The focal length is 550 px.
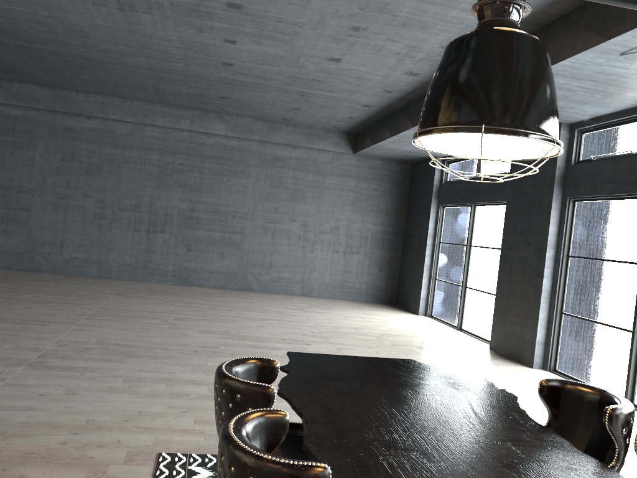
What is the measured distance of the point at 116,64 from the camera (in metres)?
10.1

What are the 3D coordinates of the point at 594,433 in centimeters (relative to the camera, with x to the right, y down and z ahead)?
(138, 100, 276)

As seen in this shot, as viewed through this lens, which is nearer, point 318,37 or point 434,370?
point 434,370

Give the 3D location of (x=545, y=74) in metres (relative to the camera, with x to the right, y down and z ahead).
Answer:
(0.89, -0.62, 2.16)

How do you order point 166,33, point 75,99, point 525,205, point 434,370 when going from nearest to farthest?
1. point 434,370
2. point 166,33
3. point 525,205
4. point 75,99

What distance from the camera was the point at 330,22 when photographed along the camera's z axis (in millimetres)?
6871

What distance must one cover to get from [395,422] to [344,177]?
12.2m

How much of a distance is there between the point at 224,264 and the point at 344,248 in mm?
3146

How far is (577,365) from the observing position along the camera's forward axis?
313 inches

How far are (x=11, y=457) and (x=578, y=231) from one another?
25.1 feet

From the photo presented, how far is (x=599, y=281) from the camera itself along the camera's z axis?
769 centimetres

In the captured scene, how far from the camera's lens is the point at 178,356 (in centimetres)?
681

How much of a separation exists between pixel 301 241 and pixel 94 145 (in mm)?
5532

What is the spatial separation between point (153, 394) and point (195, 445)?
4.10ft

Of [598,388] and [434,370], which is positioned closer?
[598,388]

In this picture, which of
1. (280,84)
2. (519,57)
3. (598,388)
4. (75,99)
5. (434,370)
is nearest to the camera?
(519,57)

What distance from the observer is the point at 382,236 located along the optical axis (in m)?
14.7

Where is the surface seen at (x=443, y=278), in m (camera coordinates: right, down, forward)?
(2.88, 1.04, 12.67)

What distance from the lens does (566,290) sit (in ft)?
27.4

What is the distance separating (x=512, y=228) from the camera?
954 cm

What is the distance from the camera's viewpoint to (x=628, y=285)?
716 centimetres

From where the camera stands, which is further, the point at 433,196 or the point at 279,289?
the point at 279,289

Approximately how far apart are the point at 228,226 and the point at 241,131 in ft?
7.80
